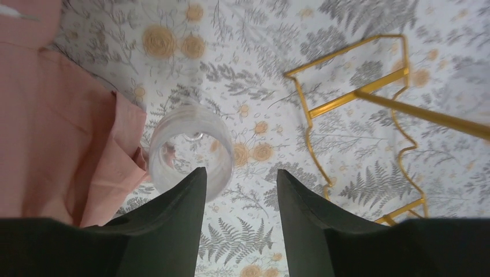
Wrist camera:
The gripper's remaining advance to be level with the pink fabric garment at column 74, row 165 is 5 cm.
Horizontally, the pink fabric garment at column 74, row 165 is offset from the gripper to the left.
